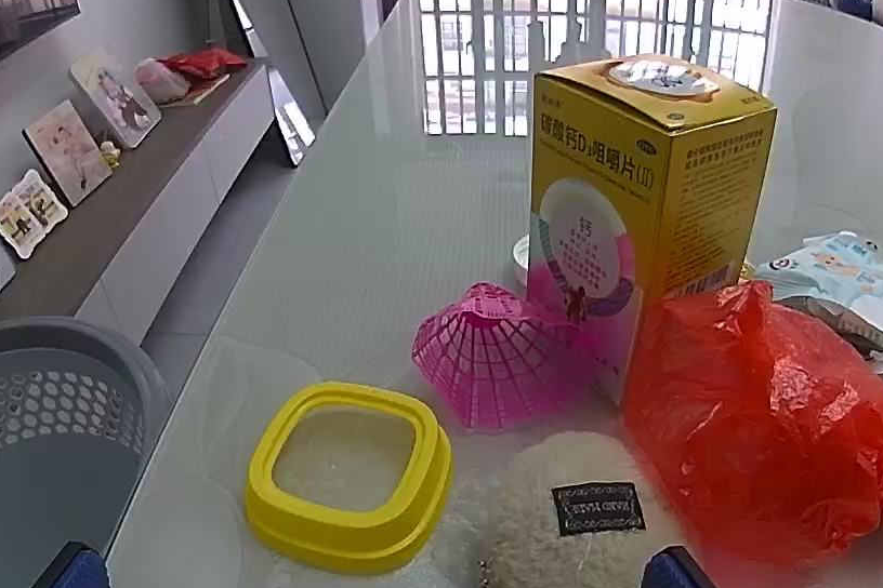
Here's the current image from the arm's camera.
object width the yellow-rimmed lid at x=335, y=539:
6.9 centimetres.
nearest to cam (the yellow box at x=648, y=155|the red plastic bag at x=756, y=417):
The red plastic bag.
